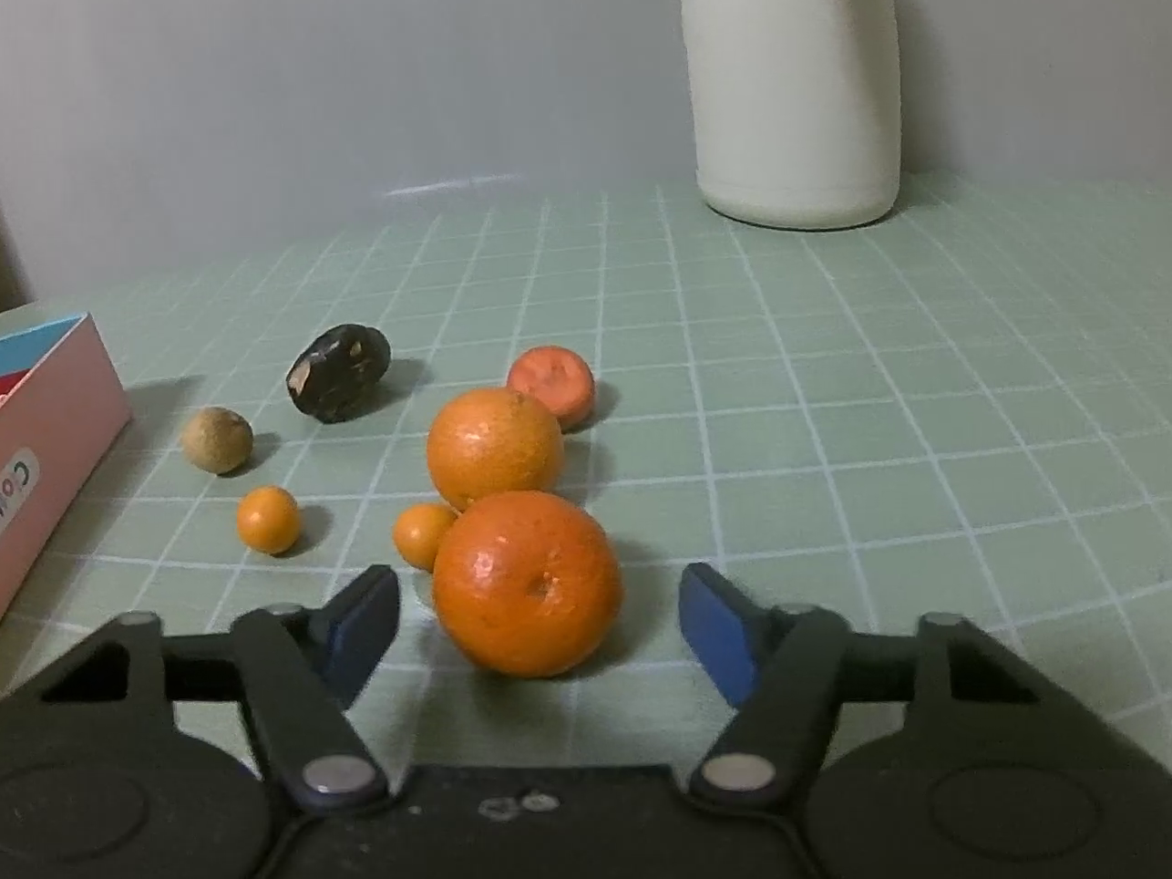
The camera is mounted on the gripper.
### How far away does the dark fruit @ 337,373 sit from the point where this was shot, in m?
approx. 0.251 meters

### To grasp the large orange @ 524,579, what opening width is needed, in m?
approx. 0.041 meters

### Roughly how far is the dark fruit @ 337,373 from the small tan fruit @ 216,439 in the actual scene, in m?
approx. 0.053 meters

